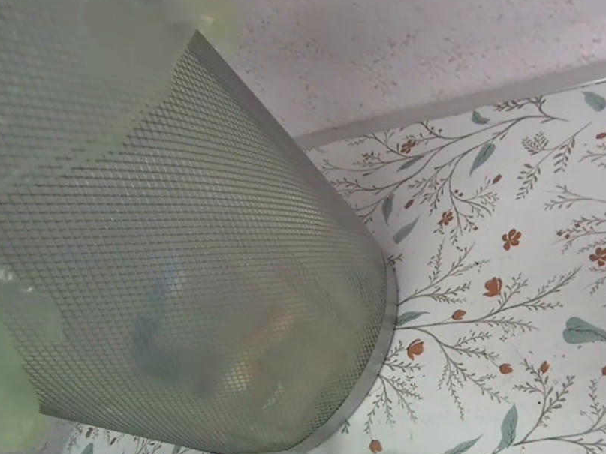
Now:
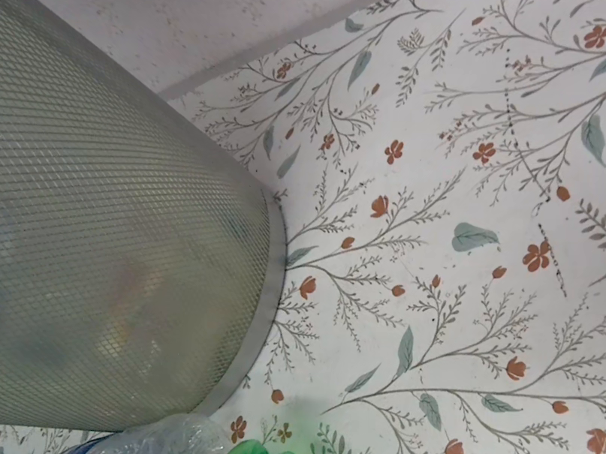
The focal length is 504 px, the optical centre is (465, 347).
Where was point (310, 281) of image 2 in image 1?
[418, 343]
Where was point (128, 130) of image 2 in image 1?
[299, 199]
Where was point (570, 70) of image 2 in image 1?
out of view
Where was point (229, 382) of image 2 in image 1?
[330, 425]
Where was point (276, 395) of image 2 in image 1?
[375, 446]
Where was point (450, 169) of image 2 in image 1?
[566, 265]
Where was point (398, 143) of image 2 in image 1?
[515, 232]
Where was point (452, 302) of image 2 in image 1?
[559, 390]
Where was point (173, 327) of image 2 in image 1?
[299, 371]
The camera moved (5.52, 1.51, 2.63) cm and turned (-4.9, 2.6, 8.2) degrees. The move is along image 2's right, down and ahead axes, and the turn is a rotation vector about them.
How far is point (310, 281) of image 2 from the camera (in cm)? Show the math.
In image 1: (418, 343)
Lens distortion: small
Without the rotation = (418, 343) rotated by (4.9, -2.6, -8.2) degrees = (391, 308)
Disparity in x = 391 - 310 = 81 px
Pixels from centre = 391 - 465 = -74 px
Depth = (focal length * move right - pixels from centre * move ahead) / disparity = (504 * 5.52 - (-74) * 2.63) / 81 = (2782.08 - (-194.62)) / 81 = 2976.7 / 81 = 36.7 cm
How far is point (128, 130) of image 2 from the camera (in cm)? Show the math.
In image 1: (299, 199)
Lens distortion: small, but non-square pixels can throw off triangulation
Depth: about 28.1 cm
